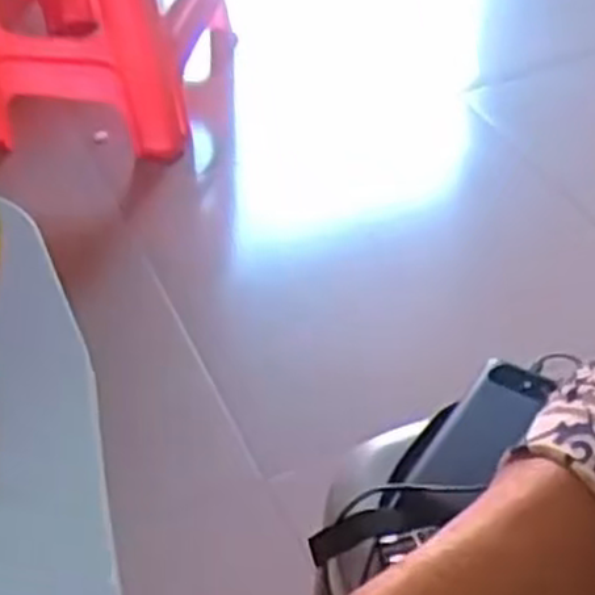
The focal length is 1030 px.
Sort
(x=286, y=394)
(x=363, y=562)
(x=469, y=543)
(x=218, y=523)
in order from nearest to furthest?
(x=469, y=543) → (x=363, y=562) → (x=218, y=523) → (x=286, y=394)

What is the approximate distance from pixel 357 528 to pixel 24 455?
0.477 m

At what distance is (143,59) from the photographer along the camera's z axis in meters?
1.762

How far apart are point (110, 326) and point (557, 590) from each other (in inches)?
57.46

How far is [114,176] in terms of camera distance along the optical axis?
6.179 ft

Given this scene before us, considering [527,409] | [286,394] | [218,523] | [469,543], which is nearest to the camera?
[469,543]

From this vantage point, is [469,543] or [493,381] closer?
[469,543]

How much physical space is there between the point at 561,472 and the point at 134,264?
1.468 m

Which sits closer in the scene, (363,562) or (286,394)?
(363,562)

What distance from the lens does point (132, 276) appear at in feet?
5.543

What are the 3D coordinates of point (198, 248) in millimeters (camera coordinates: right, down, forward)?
(-171, -83, 1803)

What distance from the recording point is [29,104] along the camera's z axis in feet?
5.767

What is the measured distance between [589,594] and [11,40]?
1.617m

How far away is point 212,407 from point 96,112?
539mm

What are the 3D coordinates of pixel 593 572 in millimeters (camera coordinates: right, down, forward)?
(77, 72, 265)

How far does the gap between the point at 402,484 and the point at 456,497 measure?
5.0 centimetres

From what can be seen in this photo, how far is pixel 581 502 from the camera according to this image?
0.870ft

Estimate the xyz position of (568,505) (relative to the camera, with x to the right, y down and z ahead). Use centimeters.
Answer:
(7.0, 5.4, 26.4)

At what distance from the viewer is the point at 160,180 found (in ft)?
5.717

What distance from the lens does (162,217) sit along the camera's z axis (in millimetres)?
1743

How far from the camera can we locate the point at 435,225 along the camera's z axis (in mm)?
2125

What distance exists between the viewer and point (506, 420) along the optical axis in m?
0.817

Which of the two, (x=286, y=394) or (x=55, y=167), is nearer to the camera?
(x=55, y=167)
